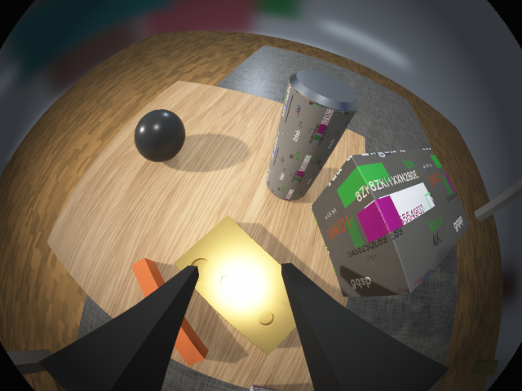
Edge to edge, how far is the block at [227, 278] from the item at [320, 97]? about 57 millimeters
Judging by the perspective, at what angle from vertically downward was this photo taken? about 29 deg
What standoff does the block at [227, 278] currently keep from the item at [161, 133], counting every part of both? about 101 millimeters
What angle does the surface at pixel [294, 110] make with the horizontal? about 90 deg
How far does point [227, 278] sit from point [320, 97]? about 158 millimeters
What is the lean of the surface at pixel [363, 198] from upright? about 0 deg
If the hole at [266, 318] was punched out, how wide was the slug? about 13 millimeters
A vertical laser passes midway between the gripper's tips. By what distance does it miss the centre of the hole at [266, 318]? about 46 millimeters
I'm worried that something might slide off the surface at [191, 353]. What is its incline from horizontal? about 0 deg
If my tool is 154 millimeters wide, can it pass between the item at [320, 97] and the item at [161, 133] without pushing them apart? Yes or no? no
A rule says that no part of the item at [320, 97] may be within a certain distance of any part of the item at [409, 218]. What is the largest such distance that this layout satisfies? about 14 millimeters
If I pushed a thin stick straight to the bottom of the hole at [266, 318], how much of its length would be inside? about 8 millimeters
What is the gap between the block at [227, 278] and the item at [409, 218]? about 34 millimeters
